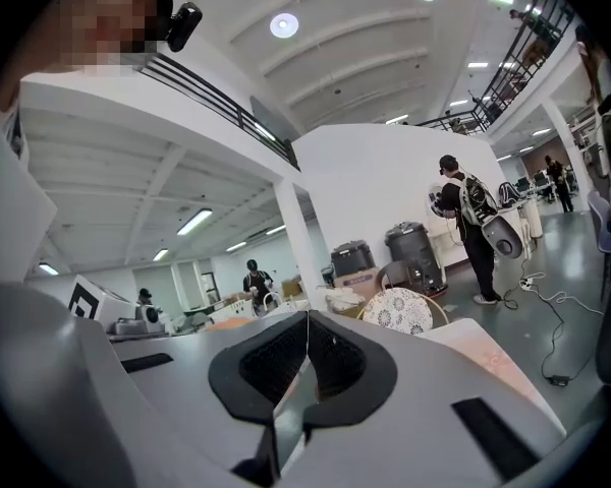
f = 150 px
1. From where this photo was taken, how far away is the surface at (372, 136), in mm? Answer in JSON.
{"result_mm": 2450}
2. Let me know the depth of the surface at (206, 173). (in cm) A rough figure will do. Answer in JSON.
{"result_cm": 180}
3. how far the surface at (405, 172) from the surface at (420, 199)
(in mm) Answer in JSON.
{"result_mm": 550}
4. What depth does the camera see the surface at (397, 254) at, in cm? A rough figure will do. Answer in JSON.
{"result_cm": 188}
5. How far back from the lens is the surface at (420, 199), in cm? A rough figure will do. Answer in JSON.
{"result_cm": 224}
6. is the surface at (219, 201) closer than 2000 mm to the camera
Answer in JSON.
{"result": false}
